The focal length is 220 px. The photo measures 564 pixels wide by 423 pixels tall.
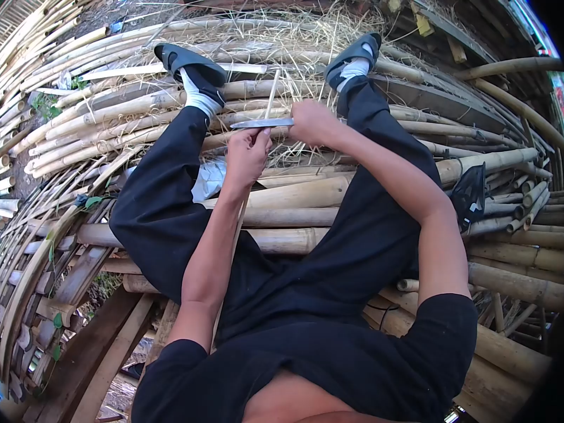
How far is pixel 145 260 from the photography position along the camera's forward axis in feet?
1.104

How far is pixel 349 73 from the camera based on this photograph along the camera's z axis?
524 mm

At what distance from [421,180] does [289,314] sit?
0.348 m

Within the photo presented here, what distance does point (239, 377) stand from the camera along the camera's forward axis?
0.178 meters

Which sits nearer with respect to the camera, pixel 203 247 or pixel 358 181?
pixel 203 247

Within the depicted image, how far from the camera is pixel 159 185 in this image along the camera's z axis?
0.356 metres

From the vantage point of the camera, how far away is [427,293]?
0.702 ft

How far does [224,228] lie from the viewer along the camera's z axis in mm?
337

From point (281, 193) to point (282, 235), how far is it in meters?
0.110

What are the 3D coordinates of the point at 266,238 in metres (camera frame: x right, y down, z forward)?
(-0.031, 0.056, 0.451)

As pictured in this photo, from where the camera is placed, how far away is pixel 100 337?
14.76 inches

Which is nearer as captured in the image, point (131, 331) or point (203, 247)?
point (203, 247)

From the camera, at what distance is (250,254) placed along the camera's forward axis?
432 millimetres

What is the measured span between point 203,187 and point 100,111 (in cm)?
52.5

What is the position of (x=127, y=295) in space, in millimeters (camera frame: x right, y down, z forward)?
(-529, 306, 574)

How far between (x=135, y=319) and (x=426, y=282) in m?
0.706

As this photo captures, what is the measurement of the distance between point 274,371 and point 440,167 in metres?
0.672

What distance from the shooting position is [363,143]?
32.6cm

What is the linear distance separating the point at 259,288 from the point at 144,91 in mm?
772

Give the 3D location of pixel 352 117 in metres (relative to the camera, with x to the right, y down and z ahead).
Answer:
(0.173, -0.222, 0.464)

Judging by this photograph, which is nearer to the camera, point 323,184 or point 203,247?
point 203,247
